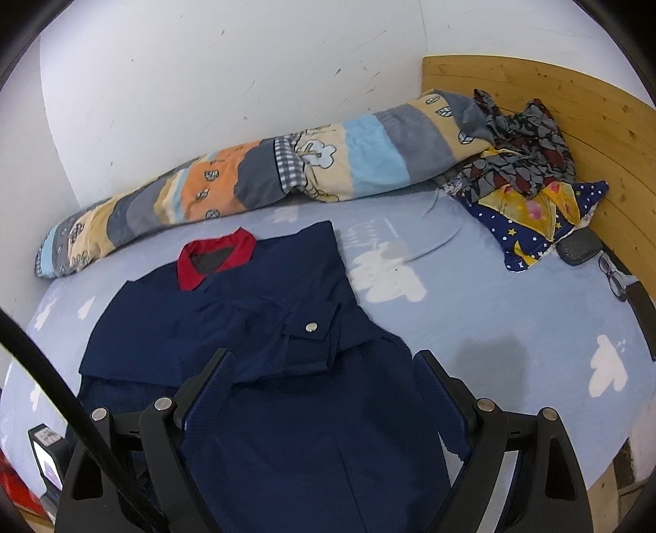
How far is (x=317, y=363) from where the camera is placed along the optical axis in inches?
10.15

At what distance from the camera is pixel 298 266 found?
39.7 cm

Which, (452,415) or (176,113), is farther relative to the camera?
(176,113)

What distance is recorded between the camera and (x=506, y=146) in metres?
0.40

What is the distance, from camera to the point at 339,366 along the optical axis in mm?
275

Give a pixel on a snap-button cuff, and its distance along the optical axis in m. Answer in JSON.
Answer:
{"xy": [310, 327], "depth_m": 0.309}

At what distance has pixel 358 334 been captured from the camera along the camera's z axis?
296 millimetres

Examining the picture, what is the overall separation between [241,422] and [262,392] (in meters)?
0.04

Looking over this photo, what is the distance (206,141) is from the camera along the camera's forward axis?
92.0 centimetres

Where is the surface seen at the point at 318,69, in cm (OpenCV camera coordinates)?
(-2.4, -91.0, 79.3)

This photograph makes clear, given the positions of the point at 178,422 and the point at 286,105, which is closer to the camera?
the point at 178,422

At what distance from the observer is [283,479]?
18.7cm

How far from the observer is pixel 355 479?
7.17 inches

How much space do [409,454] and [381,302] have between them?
0.20 meters

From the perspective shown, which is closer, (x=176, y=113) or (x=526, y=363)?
(x=526, y=363)

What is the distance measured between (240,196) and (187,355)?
0.41 m

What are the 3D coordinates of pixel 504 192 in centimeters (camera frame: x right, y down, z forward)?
(35.0, -17.6, 37.6)

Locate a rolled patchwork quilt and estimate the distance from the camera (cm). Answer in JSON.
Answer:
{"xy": [254, 181], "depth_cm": 55.1}

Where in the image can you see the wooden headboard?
(574, 101)

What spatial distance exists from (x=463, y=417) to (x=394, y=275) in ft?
1.06
